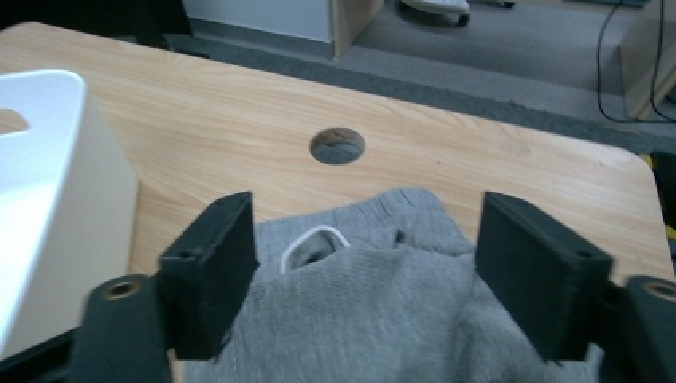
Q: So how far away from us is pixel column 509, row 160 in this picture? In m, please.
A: 0.291 m.
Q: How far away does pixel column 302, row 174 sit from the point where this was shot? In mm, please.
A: 290 mm.
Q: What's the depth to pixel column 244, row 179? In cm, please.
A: 28.9 cm.
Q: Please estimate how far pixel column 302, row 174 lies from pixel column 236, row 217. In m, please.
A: 0.208 m.
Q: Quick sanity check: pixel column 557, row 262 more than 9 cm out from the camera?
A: Nope.
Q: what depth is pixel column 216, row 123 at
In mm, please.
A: 339 mm.
